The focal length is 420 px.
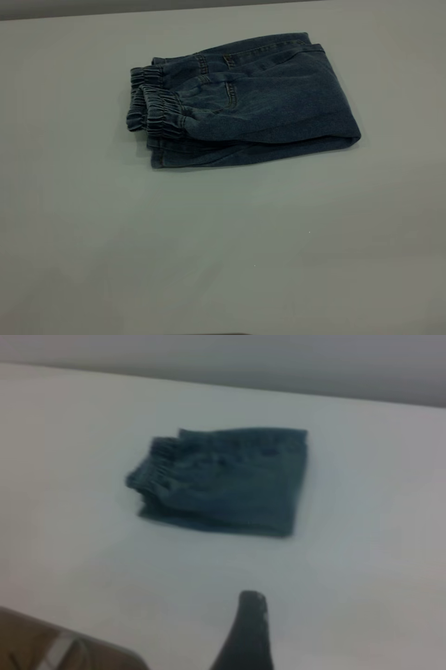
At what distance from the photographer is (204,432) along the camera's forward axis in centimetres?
76.4

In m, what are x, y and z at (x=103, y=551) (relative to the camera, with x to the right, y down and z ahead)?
(-0.176, 0.069, 0.653)

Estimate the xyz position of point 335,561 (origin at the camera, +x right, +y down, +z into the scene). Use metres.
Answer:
(0.159, 0.075, 0.582)

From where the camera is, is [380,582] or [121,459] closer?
[380,582]

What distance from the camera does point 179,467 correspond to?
2.327ft

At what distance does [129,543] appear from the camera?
2.153 feet

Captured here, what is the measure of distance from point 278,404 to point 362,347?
0.182 metres

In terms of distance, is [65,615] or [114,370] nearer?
[65,615]

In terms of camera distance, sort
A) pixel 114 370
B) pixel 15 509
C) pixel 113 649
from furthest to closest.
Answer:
pixel 114 370
pixel 15 509
pixel 113 649

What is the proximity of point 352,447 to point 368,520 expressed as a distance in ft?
0.521

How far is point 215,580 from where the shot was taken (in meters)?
0.591

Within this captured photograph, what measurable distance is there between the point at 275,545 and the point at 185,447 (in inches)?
9.78

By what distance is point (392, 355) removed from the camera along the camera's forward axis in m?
0.790

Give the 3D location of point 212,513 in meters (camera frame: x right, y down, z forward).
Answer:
(-0.010, 0.010, 0.640)

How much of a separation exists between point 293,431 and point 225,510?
0.201m

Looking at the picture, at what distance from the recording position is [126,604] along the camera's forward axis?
1.923 feet

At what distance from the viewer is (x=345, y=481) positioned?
2.212ft

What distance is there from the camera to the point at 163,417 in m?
0.861

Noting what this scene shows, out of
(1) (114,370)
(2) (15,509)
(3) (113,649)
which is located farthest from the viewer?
(1) (114,370)

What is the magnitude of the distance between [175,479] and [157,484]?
3.4cm

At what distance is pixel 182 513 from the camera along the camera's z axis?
65.7 cm

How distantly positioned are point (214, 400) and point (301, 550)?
1.337 feet

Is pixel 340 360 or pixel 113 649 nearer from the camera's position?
pixel 113 649
